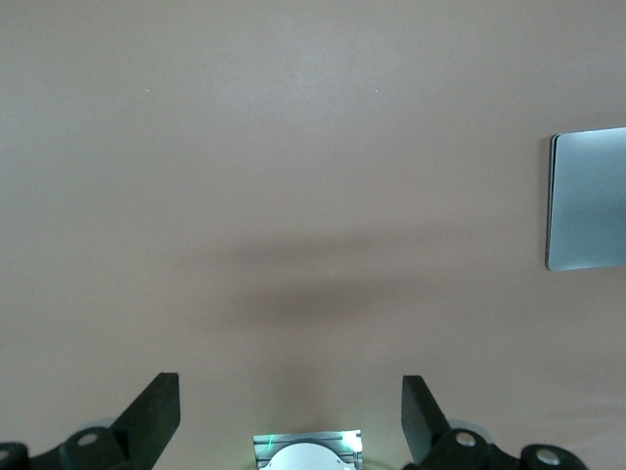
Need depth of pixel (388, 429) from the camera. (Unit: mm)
667 mm.
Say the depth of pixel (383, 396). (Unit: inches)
25.6 in.
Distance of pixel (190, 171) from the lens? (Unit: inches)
22.2 in.
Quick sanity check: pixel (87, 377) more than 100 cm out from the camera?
No.
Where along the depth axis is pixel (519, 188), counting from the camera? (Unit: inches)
22.3 in.
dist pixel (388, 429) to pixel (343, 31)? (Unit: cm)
64.5 cm.
